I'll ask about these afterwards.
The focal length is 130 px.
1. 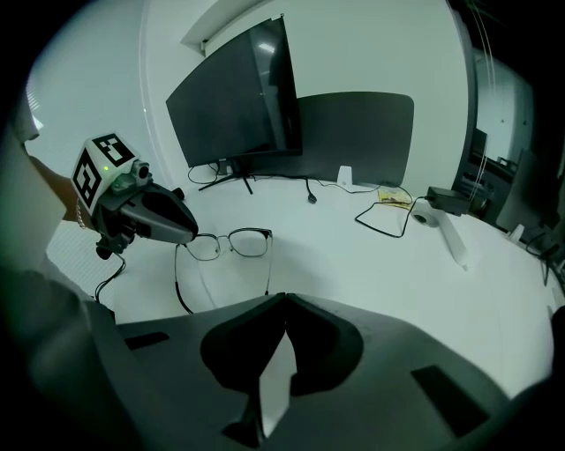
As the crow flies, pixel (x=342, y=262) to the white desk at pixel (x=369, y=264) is 1.5 inches.
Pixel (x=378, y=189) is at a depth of 13.0 inches.
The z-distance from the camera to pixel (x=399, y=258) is 6.2 inches.
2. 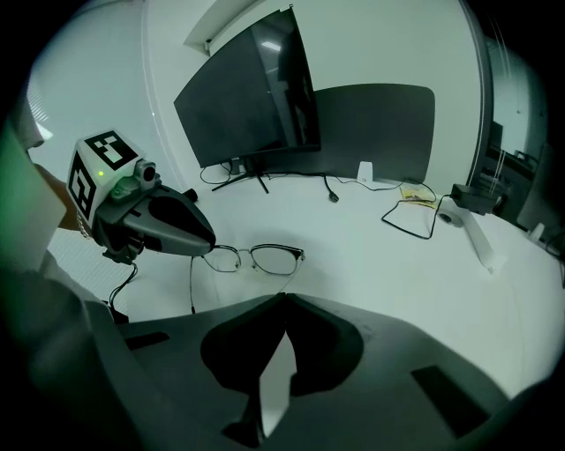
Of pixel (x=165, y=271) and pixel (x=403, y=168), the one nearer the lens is pixel (x=165, y=271).
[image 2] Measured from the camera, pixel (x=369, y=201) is 10.3 inches away.
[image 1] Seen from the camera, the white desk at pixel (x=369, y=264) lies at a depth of 6.2 inches.
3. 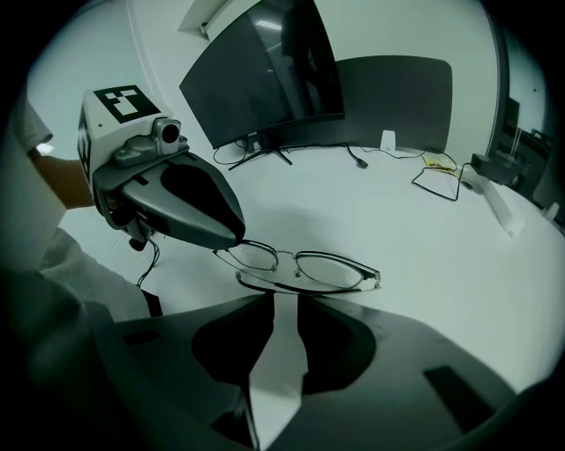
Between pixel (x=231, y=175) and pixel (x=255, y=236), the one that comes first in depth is pixel (x=255, y=236).
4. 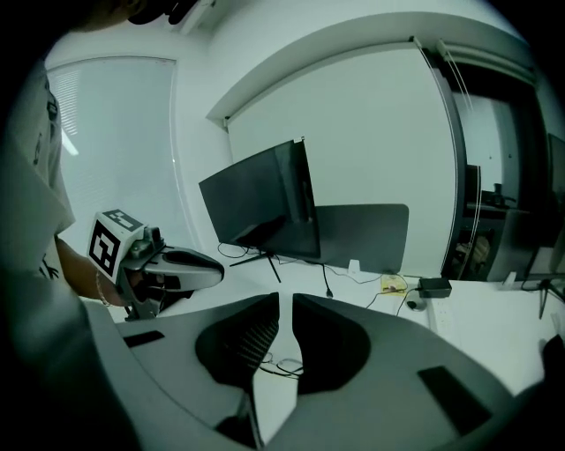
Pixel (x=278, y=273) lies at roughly 21.7 inches from the camera.
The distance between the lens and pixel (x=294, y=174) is 14.2 inches.
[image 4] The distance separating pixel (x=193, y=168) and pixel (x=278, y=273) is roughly 36.0 inches.
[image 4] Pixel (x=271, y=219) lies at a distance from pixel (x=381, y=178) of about 19.4 inches.
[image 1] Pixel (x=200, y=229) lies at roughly 11.1 inches from the camera.
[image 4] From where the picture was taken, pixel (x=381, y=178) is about 19.0 inches away.
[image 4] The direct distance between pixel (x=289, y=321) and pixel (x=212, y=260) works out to 11.1 inches.
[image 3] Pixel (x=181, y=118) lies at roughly 21.6 inches from the camera.
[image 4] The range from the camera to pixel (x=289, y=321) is 12.8 inches.
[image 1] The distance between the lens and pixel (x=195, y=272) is 7.1 inches.
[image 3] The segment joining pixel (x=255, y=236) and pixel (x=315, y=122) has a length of 12.9 inches.
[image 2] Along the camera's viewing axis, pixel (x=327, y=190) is 13.3 inches out.
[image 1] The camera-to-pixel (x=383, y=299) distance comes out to 4.6 inches.
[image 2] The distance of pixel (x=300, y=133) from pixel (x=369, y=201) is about 8.9 inches.
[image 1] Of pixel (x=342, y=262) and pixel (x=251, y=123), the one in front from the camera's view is pixel (x=342, y=262).
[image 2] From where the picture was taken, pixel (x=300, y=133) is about 11.1 inches away.
